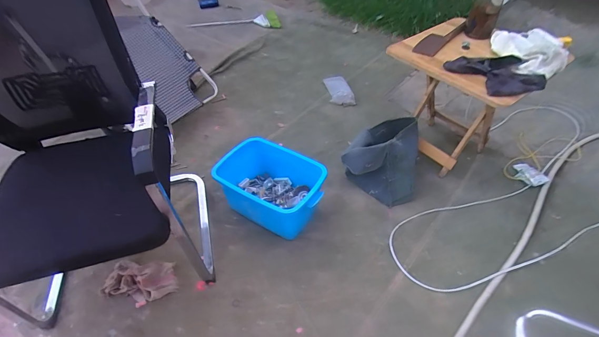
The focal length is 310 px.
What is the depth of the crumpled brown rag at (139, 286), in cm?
107.3
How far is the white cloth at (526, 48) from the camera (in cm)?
106.8
